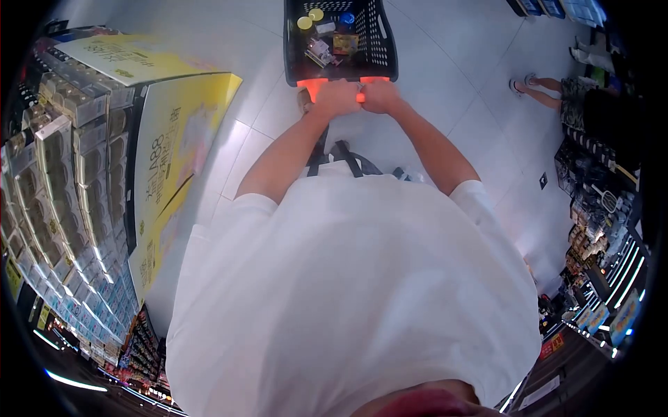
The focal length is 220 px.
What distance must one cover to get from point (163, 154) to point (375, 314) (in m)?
0.999

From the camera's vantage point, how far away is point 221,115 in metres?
1.177

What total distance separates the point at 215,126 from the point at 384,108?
3.837 ft

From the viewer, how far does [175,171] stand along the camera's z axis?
3.245 feet

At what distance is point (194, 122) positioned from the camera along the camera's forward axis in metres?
0.983

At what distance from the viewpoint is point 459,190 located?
290 millimetres

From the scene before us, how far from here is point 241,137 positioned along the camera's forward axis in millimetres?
1314

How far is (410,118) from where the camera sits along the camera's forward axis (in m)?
0.407

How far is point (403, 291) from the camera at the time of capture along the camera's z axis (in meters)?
0.179

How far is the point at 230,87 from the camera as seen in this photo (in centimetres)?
110.0

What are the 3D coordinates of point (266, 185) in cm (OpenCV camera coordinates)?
(-9.0, -1.6, 30.7)

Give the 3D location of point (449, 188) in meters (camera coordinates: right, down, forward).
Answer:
(0.207, -0.013, 0.327)

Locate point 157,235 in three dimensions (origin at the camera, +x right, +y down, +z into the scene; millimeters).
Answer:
(-1102, 253, 1054)

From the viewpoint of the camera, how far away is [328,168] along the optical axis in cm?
53.7

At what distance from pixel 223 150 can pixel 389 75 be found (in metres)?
1.174
